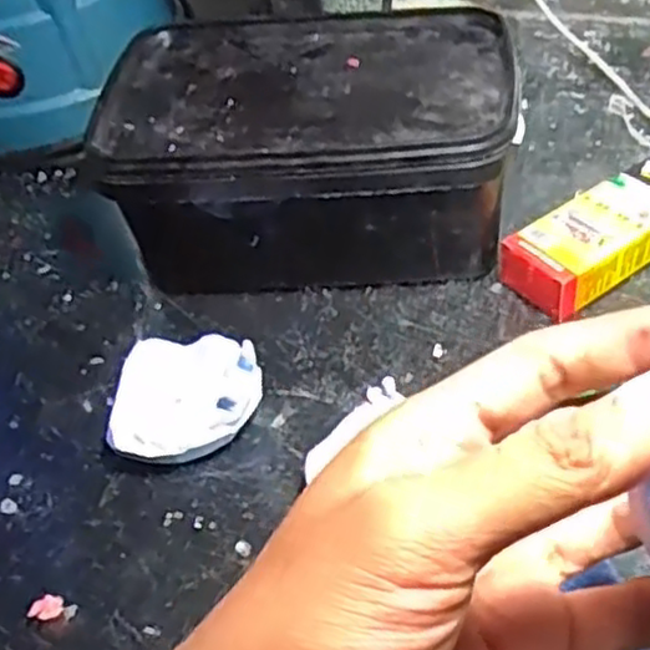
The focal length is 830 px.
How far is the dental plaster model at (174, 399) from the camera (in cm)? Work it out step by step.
Edges: (113, 400), (261, 399)
Actual span ≈ 6.0 cm
Span in pixels = √((261 − 113)² + (400 − 399)²) = 148 px
Depth = focal length × actual span ÷ span in pixels = 830 × 6.0 ÷ 148 = 33.6 cm
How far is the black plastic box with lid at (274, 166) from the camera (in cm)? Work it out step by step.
Edges: (81, 163), (511, 141)
Actual span ≈ 20.7 cm
Span in pixels = √((511 − 81)² + (163 − 141)²) = 431 px
Depth = focal length × actual span ÷ span in pixels = 830 × 20.7 ÷ 431 = 39.9 cm
